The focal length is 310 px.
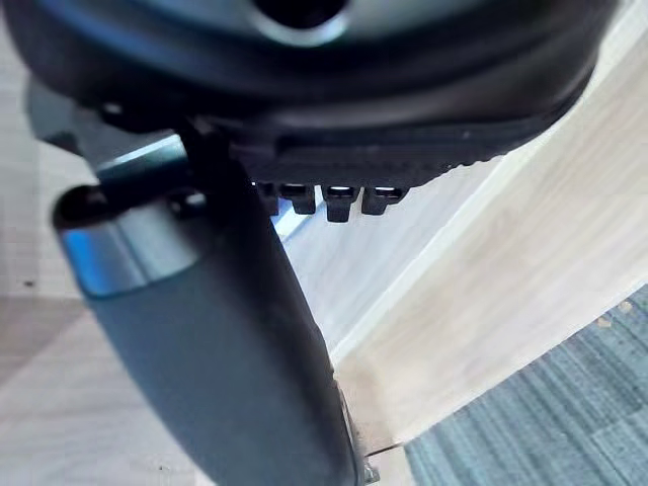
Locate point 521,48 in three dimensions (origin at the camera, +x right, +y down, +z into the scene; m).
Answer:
(0.028, -0.029, 0.044)

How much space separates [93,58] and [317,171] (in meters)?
0.042

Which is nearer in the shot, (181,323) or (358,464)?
(181,323)

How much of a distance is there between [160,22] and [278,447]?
0.079m

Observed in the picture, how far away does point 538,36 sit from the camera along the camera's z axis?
0.140 feet

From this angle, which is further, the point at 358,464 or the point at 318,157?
the point at 358,464

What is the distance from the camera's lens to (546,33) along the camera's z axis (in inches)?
1.66

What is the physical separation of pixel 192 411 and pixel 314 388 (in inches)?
1.00

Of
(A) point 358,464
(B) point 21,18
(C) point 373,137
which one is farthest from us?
(A) point 358,464

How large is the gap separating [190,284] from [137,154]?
0.84 inches

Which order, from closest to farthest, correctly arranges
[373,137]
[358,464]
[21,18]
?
[21,18], [373,137], [358,464]

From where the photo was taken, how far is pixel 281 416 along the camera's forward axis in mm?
65

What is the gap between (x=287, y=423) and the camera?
66 mm

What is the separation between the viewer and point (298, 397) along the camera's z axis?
0.066 metres

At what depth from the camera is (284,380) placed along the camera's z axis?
0.207 feet

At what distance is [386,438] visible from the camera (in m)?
0.648

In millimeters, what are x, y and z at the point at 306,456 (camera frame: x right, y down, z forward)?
(-6, 49, 71)

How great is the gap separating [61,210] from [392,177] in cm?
6.7

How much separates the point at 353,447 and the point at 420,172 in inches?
3.10

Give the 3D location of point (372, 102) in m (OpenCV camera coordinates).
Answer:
(0.007, -0.024, 0.051)

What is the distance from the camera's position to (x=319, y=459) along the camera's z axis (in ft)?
0.237

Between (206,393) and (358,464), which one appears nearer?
(206,393)

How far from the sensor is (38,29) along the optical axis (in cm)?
3.8
